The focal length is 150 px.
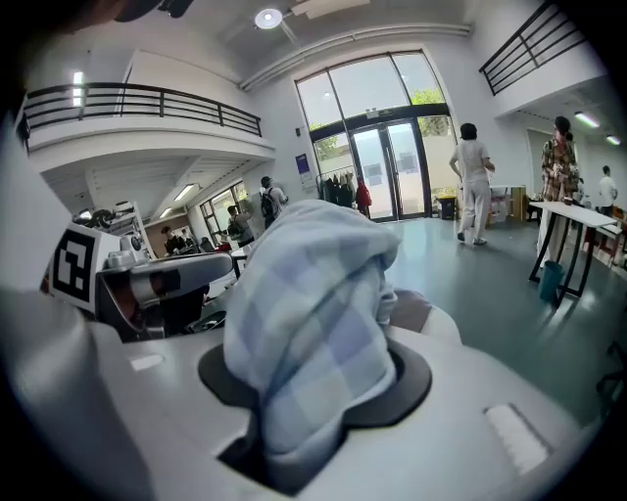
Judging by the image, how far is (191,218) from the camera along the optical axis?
567.4cm

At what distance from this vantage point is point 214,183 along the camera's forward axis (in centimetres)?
430.3

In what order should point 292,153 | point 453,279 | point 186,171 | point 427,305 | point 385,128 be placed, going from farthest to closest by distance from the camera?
point 292,153, point 385,128, point 186,171, point 453,279, point 427,305

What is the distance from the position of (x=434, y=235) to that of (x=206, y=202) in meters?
7.447

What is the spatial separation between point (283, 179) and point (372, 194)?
225.9 centimetres

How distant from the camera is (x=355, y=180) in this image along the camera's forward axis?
311.4 centimetres

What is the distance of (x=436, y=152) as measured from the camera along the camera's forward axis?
238.5 cm

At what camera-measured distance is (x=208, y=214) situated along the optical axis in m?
5.403

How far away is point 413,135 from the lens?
2430 mm

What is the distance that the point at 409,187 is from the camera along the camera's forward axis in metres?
2.929

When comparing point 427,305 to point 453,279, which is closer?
point 427,305

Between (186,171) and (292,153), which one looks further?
(292,153)

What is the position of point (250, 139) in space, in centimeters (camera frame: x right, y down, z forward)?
(-141.2, -230.1, 256.8)

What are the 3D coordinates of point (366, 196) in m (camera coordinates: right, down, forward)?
(1.067, -1.109, 2.988)

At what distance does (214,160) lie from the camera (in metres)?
2.787

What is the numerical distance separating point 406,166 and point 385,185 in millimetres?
636

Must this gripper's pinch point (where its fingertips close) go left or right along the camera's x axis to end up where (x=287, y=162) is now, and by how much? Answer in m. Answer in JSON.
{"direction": "left", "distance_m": 0.730}

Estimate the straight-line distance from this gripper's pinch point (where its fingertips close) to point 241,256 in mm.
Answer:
1153

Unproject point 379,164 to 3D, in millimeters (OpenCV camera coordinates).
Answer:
(1425, -1894, 2972)

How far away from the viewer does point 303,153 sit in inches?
124.54

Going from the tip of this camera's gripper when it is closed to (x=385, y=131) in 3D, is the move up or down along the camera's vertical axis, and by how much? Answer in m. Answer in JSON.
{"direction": "up", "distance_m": 2.641}

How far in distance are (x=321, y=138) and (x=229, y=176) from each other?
3045 millimetres

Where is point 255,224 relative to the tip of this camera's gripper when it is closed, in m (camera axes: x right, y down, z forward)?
(-1.719, -0.705, 3.826)

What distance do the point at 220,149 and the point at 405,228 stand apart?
3804 millimetres

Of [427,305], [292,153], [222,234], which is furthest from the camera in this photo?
[222,234]

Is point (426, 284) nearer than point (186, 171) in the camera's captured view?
Yes

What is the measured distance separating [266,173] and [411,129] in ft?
12.155
